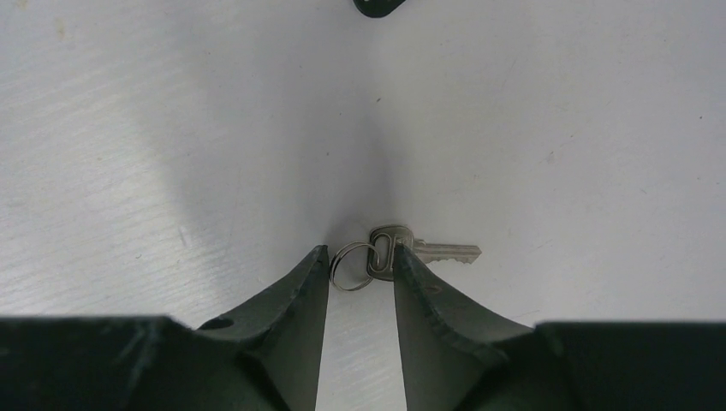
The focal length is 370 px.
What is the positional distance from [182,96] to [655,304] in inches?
10.12

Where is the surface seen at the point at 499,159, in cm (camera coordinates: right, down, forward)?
(6.0, -2.2, 16.2)

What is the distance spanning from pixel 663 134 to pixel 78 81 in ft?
0.813

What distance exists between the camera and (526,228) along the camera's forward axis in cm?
17.4

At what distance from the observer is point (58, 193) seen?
5.08 inches

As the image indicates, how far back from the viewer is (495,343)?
0.039 metres

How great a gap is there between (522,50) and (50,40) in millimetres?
171

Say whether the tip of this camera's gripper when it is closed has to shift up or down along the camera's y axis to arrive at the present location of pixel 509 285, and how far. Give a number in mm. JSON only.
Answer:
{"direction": "down", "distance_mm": 20}

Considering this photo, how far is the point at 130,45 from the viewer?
12.3 cm

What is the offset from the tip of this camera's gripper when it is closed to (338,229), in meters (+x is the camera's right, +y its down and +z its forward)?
(-0.009, -0.009, 0.005)

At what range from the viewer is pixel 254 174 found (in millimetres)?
142

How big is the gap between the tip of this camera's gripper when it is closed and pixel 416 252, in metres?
0.028

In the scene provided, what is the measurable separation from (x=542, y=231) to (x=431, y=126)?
77mm

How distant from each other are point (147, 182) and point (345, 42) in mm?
89

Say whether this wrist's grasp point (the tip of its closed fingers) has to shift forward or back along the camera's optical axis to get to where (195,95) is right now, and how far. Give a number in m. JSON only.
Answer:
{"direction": "back", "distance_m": 0.019}

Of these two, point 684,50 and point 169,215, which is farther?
point 684,50

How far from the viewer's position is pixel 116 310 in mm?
143

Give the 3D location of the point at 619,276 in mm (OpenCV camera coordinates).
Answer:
(135, 36, 194)

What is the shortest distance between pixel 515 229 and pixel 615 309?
0.084m

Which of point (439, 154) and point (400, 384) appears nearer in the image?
point (439, 154)

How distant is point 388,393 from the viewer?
0.180 metres

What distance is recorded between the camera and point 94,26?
120 millimetres

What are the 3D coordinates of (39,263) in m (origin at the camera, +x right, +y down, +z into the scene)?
(-0.118, 0.020, 0.133)

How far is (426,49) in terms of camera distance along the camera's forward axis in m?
0.144

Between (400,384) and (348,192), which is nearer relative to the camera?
(348,192)
